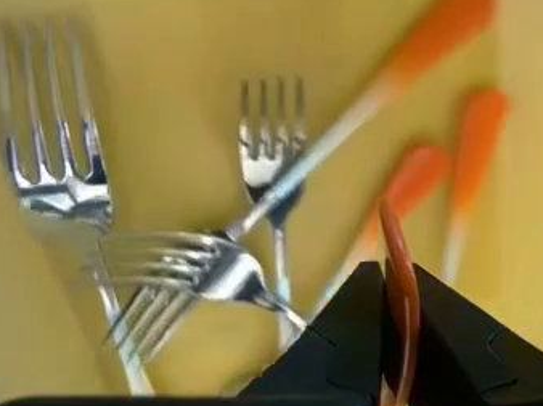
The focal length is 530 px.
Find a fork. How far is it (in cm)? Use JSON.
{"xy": [65, 193], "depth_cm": 15.4}
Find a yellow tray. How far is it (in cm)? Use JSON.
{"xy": [289, 4], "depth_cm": 16.5}
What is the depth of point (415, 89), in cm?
18.6
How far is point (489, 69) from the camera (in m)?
0.189
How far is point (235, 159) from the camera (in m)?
0.180
